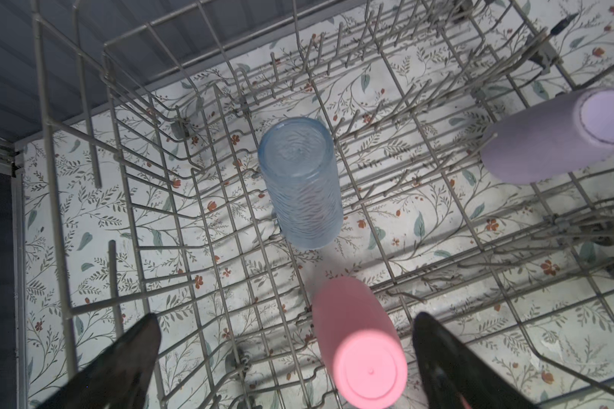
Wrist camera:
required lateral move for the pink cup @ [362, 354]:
Right
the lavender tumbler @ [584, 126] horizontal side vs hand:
Right
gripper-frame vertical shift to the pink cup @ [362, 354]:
Down 116 millimeters
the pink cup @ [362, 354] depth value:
200 millimeters
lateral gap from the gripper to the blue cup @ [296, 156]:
Right 10 millimeters
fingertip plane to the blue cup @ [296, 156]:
136 millimeters
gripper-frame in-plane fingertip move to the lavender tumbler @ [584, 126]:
Right 248 millimeters, then up 32 millimeters
